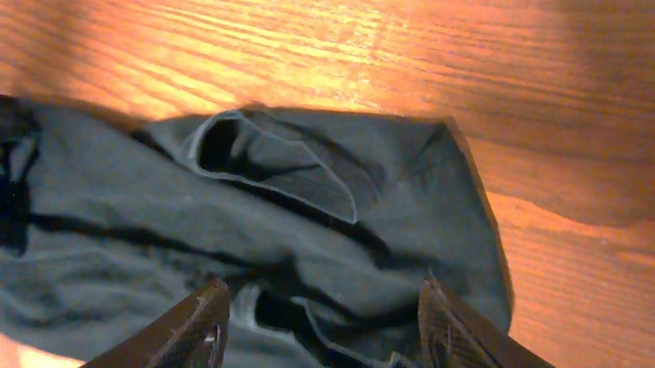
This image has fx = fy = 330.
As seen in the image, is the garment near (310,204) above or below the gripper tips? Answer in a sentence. The garment near (310,204) appears above the gripper tips in the image.
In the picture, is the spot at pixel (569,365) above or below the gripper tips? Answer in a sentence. The spot at pixel (569,365) appears below the gripper tips in the picture.
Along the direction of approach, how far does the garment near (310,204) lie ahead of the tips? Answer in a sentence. The fingertips would come level with the garment after a forward move of 11.3 cm.
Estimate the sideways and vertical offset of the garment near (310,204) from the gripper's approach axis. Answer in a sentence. The alignment correction needed for the garment near (310,204) in the gripper's own frame is 0.9 cm to the left and 2.9 cm down.
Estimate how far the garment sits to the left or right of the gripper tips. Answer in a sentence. The left/right displacement of the garment relative to the tool tip is 0.9 cm to the left.
